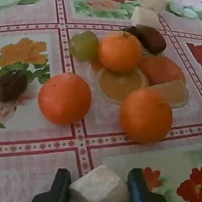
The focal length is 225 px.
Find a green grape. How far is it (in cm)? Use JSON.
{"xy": [84, 45], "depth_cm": 17.3}
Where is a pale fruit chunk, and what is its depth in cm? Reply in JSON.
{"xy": [97, 201], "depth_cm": 9.7}
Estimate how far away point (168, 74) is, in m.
0.198
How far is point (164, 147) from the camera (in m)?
0.155
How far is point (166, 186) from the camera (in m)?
0.139
